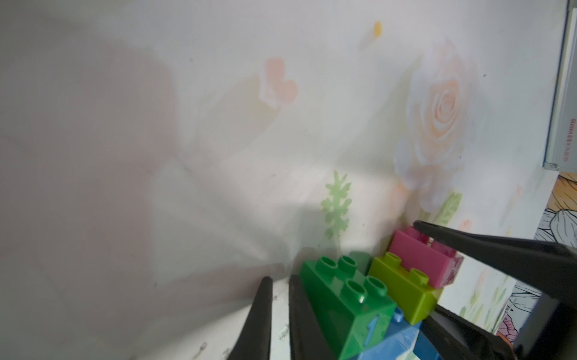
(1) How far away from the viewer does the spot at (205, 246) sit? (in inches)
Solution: 3.1 inches
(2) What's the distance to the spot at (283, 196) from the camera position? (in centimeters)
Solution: 9.2 centimeters
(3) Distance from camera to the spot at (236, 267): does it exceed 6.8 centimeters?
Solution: yes
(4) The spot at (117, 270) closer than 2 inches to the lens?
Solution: no
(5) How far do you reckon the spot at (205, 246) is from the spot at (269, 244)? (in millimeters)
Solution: 29 millimeters
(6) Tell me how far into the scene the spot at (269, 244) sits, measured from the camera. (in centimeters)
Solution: 9.4 centimeters
